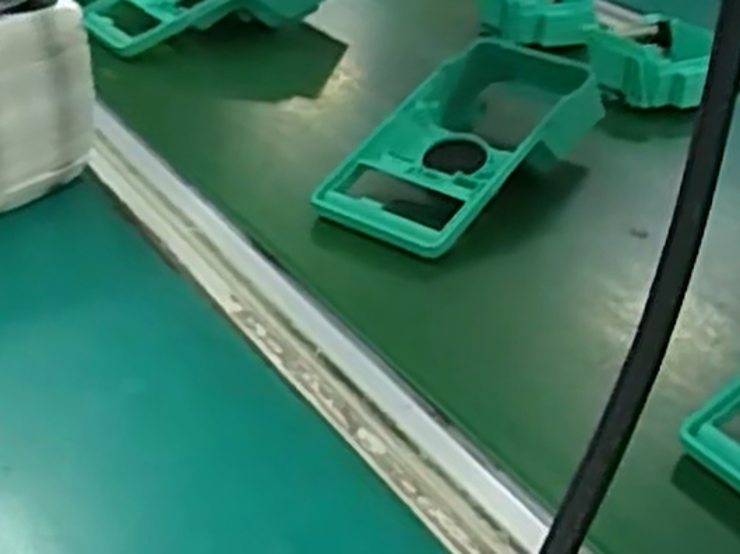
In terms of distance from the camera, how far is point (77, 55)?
53.1 centimetres

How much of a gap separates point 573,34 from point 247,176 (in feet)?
0.848

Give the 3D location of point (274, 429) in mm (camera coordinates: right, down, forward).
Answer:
(-37, 58, 416)

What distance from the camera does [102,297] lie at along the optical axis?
0.485 meters

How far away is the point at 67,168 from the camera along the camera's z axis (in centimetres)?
55.5

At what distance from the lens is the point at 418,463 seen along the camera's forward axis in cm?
39.9

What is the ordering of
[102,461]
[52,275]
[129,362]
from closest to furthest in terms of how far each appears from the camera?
1. [102,461]
2. [129,362]
3. [52,275]

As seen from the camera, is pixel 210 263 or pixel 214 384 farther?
pixel 210 263

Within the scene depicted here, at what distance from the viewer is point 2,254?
51.4 centimetres

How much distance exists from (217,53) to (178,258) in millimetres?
299

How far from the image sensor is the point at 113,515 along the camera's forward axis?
37.7 centimetres

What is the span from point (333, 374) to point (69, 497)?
0.114m

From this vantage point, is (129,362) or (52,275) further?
(52,275)

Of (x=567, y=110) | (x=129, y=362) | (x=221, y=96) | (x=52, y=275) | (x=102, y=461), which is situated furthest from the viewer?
(x=221, y=96)

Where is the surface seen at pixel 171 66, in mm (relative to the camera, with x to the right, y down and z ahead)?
(-139, -147, 765)

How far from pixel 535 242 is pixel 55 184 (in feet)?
0.804

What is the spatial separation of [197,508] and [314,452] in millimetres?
49

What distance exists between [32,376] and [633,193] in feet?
1.086

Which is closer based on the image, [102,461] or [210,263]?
[102,461]

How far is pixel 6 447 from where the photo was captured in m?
0.409

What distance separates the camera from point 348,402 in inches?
16.83

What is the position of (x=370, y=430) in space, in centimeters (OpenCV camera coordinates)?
(0.0, 5.9, 41.4)

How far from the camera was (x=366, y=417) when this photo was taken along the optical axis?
420 mm
